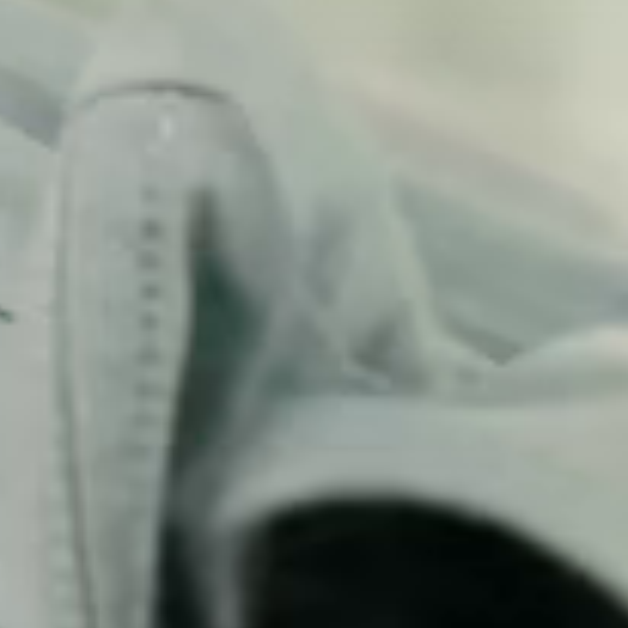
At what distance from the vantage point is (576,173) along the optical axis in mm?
364

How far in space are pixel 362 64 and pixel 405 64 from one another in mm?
11

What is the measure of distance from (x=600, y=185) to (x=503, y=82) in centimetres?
3.6

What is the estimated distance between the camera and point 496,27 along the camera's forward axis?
368 mm

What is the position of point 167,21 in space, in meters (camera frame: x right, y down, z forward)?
(-0.040, -0.080, 0.387)

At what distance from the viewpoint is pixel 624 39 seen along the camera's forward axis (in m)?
0.358

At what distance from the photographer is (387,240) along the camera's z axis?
370 mm

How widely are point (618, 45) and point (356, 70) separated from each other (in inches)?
2.53

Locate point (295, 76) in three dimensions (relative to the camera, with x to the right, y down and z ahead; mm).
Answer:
(-5, -63, 378)

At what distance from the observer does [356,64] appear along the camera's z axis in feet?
1.237

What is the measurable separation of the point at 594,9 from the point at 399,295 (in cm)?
8.3

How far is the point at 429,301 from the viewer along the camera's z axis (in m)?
0.371

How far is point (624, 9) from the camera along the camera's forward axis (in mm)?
358

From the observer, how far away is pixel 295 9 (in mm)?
380

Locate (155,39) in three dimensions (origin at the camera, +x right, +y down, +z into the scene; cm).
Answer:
(-4.3, -7.5, 38.6)

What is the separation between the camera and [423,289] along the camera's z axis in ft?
1.218
